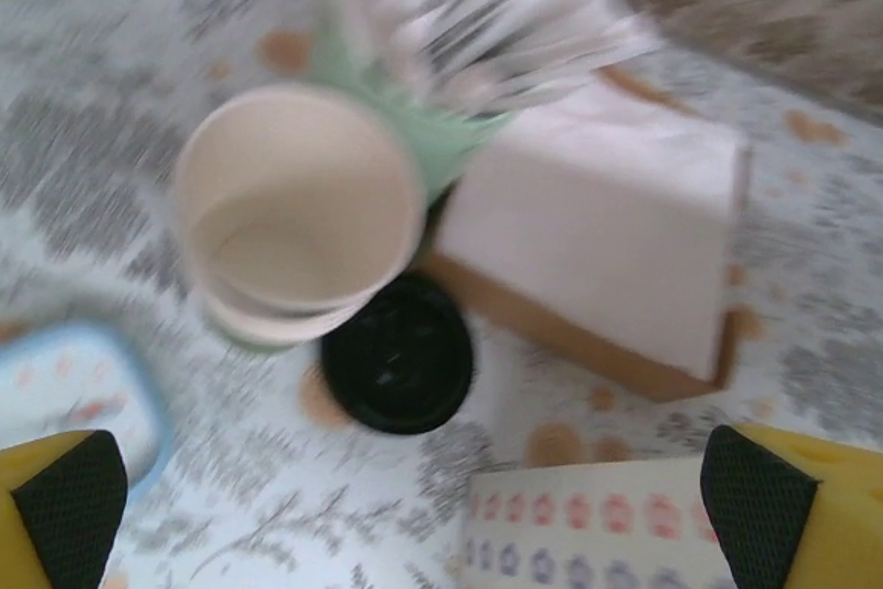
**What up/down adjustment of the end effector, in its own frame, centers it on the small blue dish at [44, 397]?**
The gripper should go 11.3 cm down.

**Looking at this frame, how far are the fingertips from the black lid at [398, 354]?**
25.9 cm.

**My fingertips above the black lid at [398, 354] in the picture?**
No.

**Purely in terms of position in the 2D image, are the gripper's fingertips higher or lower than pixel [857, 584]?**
In the 2D image, the gripper's fingertips appear higher than pixel [857, 584].

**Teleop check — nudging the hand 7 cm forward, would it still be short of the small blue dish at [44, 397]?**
yes

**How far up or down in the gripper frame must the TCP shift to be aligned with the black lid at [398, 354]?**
Move 14.3 cm down.

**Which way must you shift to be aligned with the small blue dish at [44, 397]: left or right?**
Left, as far as I can tell.

